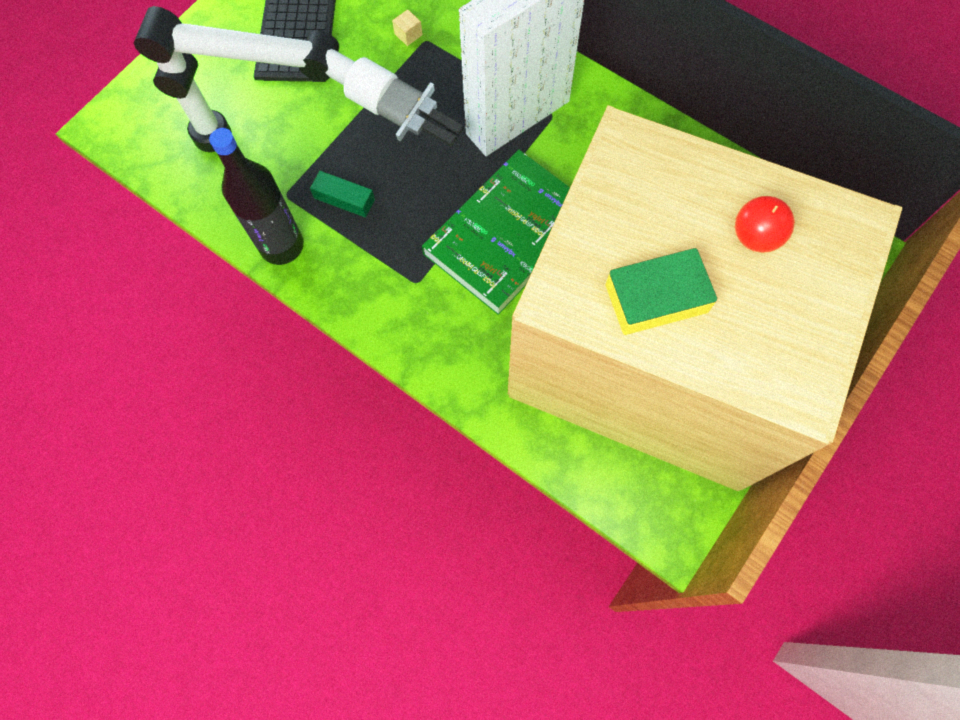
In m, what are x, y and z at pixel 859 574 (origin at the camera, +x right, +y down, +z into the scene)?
(0.884, 0.499, 1.794)

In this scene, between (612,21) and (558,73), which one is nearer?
(558,73)

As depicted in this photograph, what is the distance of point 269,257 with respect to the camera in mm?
1255

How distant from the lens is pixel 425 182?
1322 mm

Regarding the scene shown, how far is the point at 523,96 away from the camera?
125.5 cm

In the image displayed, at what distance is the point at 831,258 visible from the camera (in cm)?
90.9

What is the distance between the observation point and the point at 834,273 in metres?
0.903

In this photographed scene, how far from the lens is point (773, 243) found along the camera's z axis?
2.858 ft

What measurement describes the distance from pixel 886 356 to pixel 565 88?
27.10 inches

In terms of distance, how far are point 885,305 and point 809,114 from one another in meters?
0.422

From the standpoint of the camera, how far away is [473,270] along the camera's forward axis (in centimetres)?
123.4

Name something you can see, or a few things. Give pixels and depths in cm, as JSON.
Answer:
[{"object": "bottle", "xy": [257, 202], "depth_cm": 110.1}]

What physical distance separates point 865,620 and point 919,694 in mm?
612

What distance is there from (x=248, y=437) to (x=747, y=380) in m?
1.386

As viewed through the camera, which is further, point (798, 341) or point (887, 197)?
point (887, 197)

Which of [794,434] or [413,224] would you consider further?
[413,224]

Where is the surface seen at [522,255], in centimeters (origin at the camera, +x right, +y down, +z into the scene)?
(6.8, -16.8, 124.1)

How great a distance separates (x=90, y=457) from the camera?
1.913 metres
